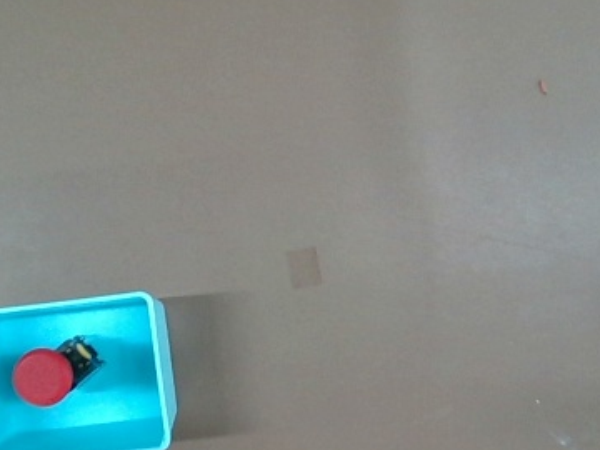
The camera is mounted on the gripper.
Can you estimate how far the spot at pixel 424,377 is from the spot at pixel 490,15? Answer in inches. 11.1 inches
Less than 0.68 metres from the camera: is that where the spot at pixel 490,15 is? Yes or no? yes
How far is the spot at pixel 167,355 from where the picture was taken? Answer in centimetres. 46.9 centimetres
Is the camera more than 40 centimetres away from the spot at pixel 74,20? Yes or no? yes
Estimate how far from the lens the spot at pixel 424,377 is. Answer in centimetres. 49.3 centimetres
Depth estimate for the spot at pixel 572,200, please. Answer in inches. 19.9 inches
